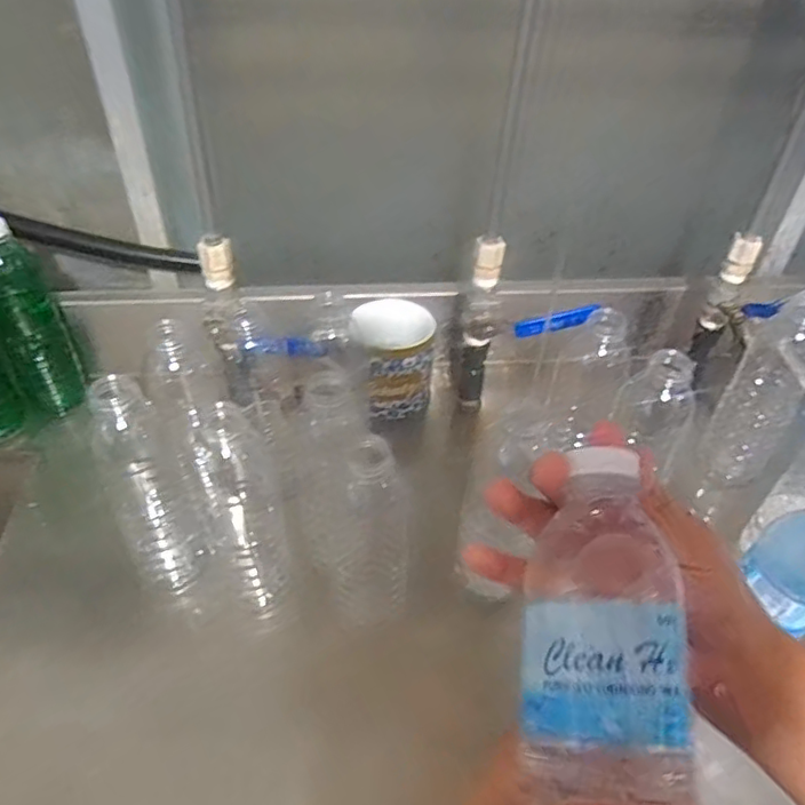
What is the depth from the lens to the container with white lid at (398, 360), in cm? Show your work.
Edges: (393, 298), (393, 421)
Actual span across the line of sight ≈ 13.2 cm
Span in pixels = 421 - 298 = 123 px
Focal length ≈ 660 px
Depth = focal length * actual span / span in pixels = 660 * 13.2 / 123 = 70.8 cm
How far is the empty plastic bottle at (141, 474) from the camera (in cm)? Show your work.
Edges: (97, 378), (188, 599)
Actual span across the line of sight ≈ 18.9 cm
Span in pixels = sqrt((188 - 97)^2 + (599 - 378)^2) = 239 px
Depth = focal length * actual span / span in pixels = 660 * 18.9 / 239 = 52.2 cm
